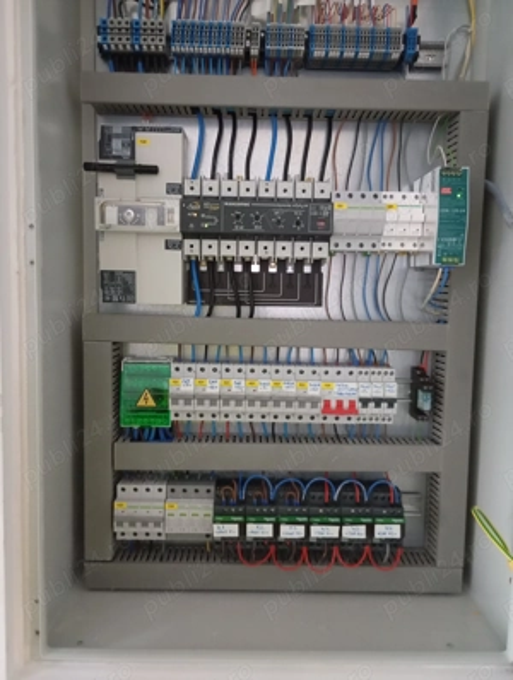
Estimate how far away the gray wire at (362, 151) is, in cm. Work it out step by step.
Edge pixels: (366, 122), (359, 190)
Real span ≈ 10.0 cm
Span in the image = sqrt((366 - 359)^2 + (190 - 122)^2) = 68 px
Focal length ≈ 550 px
Depth = focal length * real span / span in the image = 550 * 10.0 / 68 = 80.9 cm
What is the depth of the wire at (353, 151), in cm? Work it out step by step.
Edge pixels: (359, 119), (345, 190)
Real span ≈ 10.4 cm
Span in the image = sqrt((359 - 345)^2 + (190 - 119)^2) = 72 px
Depth = focal length * real span / span in the image = 550 * 10.4 / 72 = 79.4 cm
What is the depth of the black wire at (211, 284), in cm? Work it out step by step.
Edge pixels: (212, 260), (210, 316)
Real span ≈ 8.3 cm
Span in the image = sqrt((212 - 210)^2 + (316 - 260)^2) = 56 px
Depth = focal length * real span / span in the image = 550 * 8.3 / 56 = 81.5 cm
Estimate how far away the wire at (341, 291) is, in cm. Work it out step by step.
Edge pixels: (343, 253), (342, 320)
Real span ≈ 9.8 cm
Span in the image = sqrt((343 - 342)^2 + (320 - 253)^2) = 67 px
Depth = focal length * real span / span in the image = 550 * 9.8 / 67 = 80.4 cm
